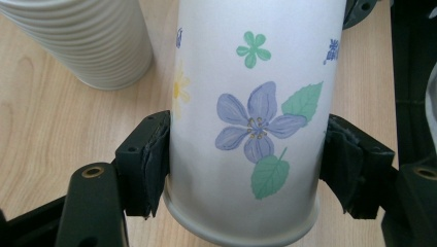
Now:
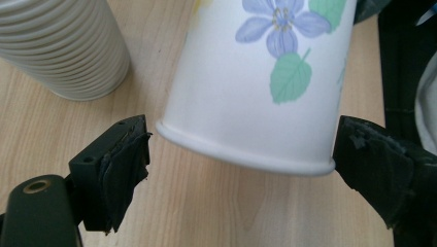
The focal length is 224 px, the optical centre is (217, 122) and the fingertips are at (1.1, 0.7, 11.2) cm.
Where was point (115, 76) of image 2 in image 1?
[140, 68]
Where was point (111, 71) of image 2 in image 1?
[136, 63]
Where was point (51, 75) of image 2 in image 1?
[80, 65]
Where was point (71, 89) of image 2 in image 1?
[99, 78]
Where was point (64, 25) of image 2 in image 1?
[97, 22]
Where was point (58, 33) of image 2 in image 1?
[90, 29]
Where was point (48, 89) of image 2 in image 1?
[78, 77]
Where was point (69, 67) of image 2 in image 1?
[98, 59]
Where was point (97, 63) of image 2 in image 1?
[124, 56]
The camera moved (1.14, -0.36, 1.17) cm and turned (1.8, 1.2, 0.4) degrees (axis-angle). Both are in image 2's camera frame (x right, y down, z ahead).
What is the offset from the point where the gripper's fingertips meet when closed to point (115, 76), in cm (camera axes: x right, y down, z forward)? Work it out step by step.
Same point in image 1: (140, 68)
Lens distortion: small
With the camera's turn undone = (140, 68) rotated by (-1.8, -1.2, -0.4) degrees = (135, 76)
Parallax in x = 135 - 115 = 20 px
Pixels from centre = 135 - 217 = -82 px
Depth = (focal length · move right - pixels from centre · move ahead) / parallax = (224 · 1.14 - (-82) · 1.17) / 20 = (255.36 - (-95.94)) / 20 = 351.3 / 20 = 17.6 cm
Right of the camera = (x - centre x) · depth / focal length = (115 - 217) · 17.6 / 224 = -8.0 cm
Down from the camera = (y - centre y) · depth / focal length = (76 - 122) · 17.6 / 224 = -3.6 cm
From the fingertips = (right, down, depth) - fingertips = (-8.0, -3.6, 17.6) - (1.1, 0.7, 11.2) = (-9.1, -4.3, 6.4) cm
Between the fingers? no
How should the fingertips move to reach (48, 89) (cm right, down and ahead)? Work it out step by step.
Same point in image 1: (78, 77)
Lens distortion: small
With the camera's turn undone = (78, 77) rotated by (-1.8, -1.2, -0.4) degrees = (72, 85)
Parallax in x = 72 - 48 = 24 px
Pixels from centre = 72 - 217 = -145 px
Depth = (focal length · move right - pixels from centre · move ahead) / parallax = (224 · 1.14 - (-145) · 1.17) / 24 = (255.36 - (-169.65)) / 24 = 425.01 / 24 = 17.7 cm
Right of the camera ≈ -13.5 cm
Down from the camera ≈ -2.7 cm
From the fingertips = (right, down, depth) - fingertips = (-13.5, -2.7, 17.7) - (1.1, 0.7, 11.2) = (-14.6, -3.4, 6.5) cm
Between the fingers? no
